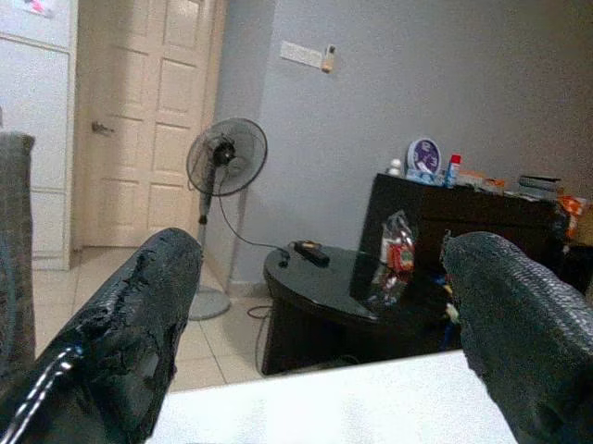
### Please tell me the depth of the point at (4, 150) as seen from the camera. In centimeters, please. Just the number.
67.0

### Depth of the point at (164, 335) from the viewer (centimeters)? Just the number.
7.4

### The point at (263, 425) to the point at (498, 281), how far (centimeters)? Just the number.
28.3

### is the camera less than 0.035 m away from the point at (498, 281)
No.

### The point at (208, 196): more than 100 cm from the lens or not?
Yes.

